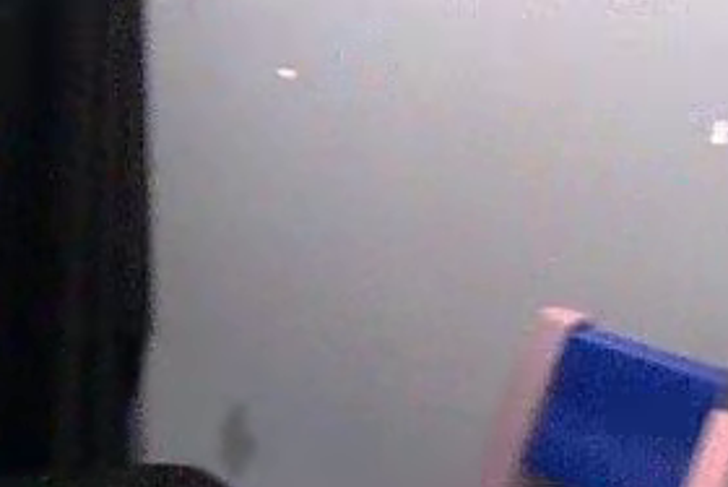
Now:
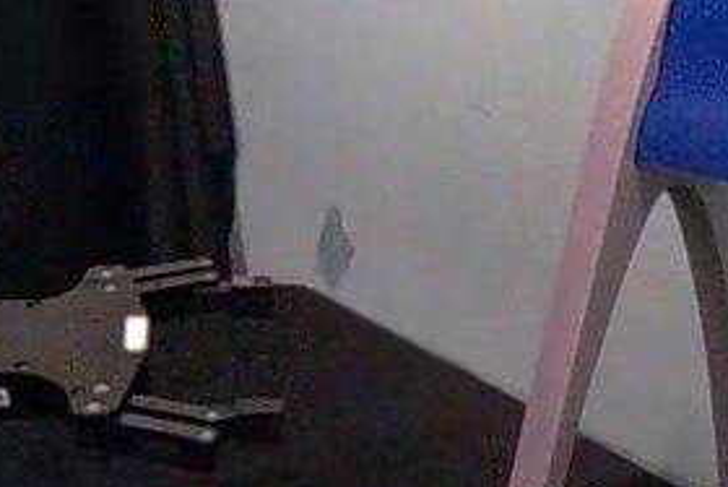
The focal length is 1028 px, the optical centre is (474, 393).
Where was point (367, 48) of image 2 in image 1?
[291, 275]
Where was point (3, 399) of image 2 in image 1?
out of view
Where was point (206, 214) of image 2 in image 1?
[113, 390]
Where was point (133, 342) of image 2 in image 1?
out of view
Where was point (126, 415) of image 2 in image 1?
out of view
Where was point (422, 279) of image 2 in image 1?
out of view
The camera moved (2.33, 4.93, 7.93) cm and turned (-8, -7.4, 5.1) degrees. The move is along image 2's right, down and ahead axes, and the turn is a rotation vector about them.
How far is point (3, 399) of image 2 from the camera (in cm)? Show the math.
In image 1: out of view, so can't triangulate
Depth ≈ 38.5 cm
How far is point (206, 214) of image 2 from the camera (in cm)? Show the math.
In image 1: (113, 390)
Lens distortion: small
With the camera's turn undone = (113, 390) rotated by (8, 7.4, -5.1) degrees = (249, 274)
Parallax in y = 274 - 214 = 60 px
Pixels from centre = 274 - 393 = -119 px
Depth = (focal length * move down - pixels from centre * move ahead) / parallax = (1028 * 4.93 - (-119) * 7.93) / 60 = (5068.04 - (-943.67)) / 60 = 6011.71 / 60 = 100.2 cm
